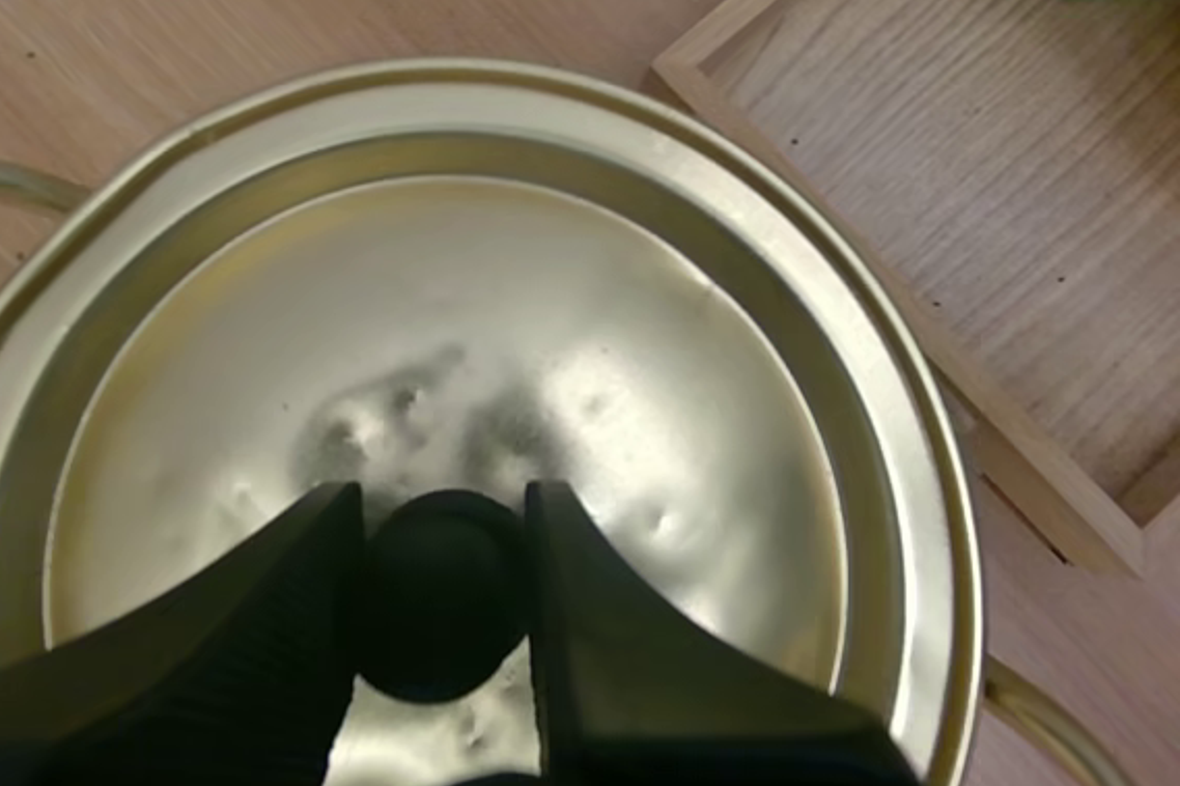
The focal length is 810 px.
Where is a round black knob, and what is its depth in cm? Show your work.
Position in the image: (438, 604)
Edges: (443, 490), (443, 702)
Size in the image = 702 - 490 = 212 px
Actual size: about 2.9 cm
Depth = focal length * actual size / size in the image = 810 * 2.9 / 212 = 11.1 cm
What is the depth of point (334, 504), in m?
0.112
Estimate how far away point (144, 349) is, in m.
0.136
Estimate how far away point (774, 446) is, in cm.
13.4
